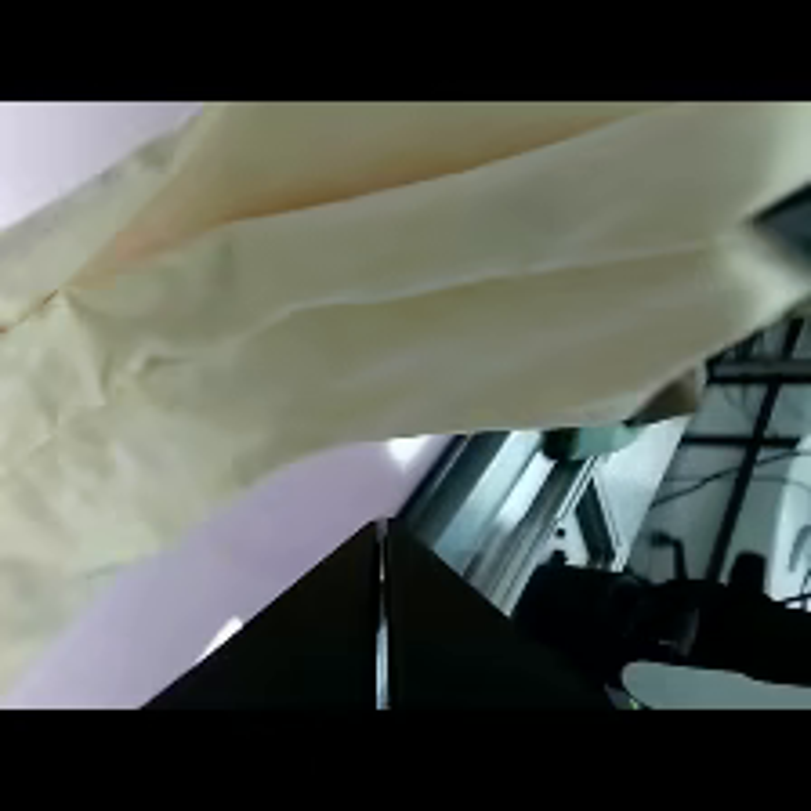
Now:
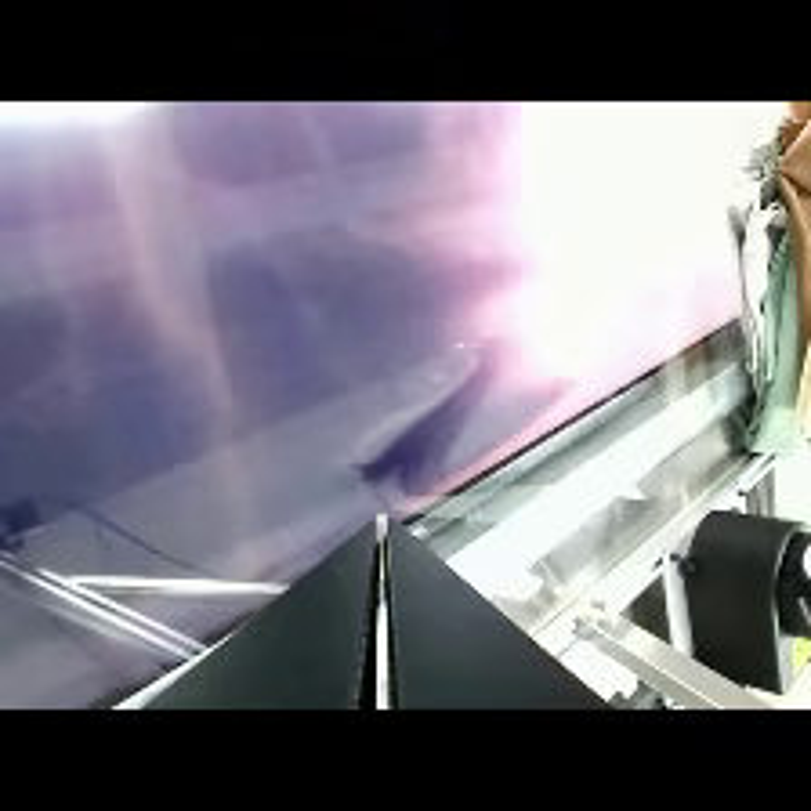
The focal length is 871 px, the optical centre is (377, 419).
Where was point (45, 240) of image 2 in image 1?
out of view
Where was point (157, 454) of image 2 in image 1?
out of view
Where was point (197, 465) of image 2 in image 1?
out of view
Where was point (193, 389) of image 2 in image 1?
out of view
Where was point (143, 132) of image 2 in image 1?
out of view
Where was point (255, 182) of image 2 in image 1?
out of view
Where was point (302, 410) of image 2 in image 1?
out of view
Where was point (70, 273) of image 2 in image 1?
out of view
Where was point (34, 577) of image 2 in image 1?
out of view
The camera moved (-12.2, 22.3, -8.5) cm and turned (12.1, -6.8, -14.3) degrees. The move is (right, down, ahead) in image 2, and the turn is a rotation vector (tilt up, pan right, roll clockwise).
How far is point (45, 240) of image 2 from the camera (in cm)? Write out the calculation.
Same point in image 1: out of view, so can't triangulate
Depth by eye: about 34.7 cm
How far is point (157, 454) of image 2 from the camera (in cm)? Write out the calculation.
Same point in image 1: out of view, so can't triangulate
Depth by eye: about 39.3 cm
